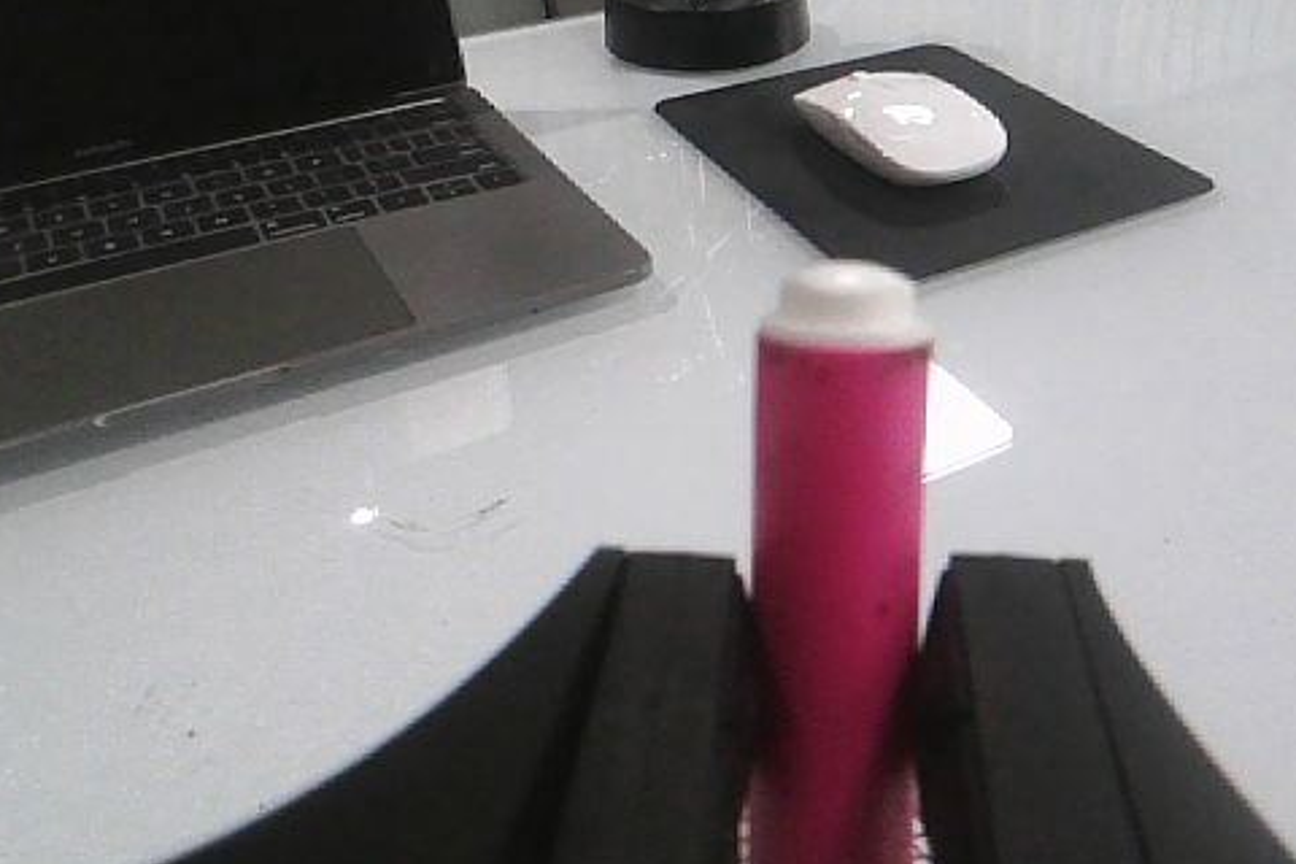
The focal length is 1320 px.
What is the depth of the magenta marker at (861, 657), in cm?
10.9
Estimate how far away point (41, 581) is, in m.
0.343
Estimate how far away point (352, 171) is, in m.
0.537
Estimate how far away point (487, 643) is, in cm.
32.1
